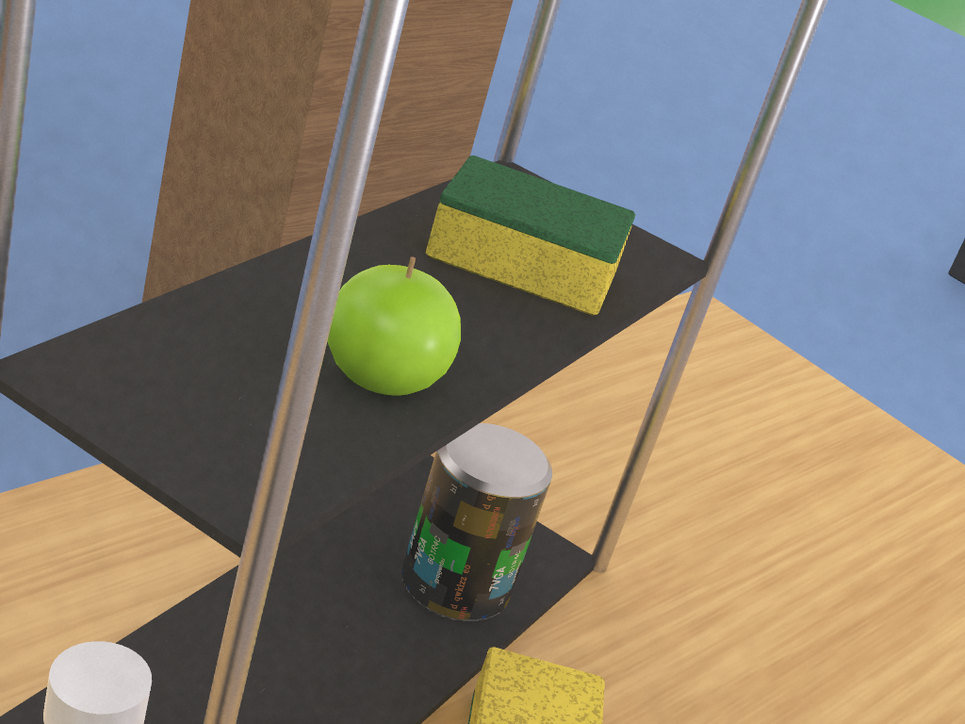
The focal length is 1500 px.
[request] What's the camera's distance to the sponge near (530,234) in inches?
[reply] 32.3in
[request] what is distance of the spot at pixel (226,662) to the camera
(Unit: inches)
[reply] 24.1in
[request] Measure how far the spot at pixel (329,510) and the sponge near (530,234) are from each other. (Unit: inches)
[reply] 9.8in
[request] The can near (476,522) is how far from the camera in inches?
[reply] 36.1in
[request] Is the spot at pixel (753,682) nearer to the camera than the spot at pixel (167,92), or the other way round?
[reply] The spot at pixel (753,682)
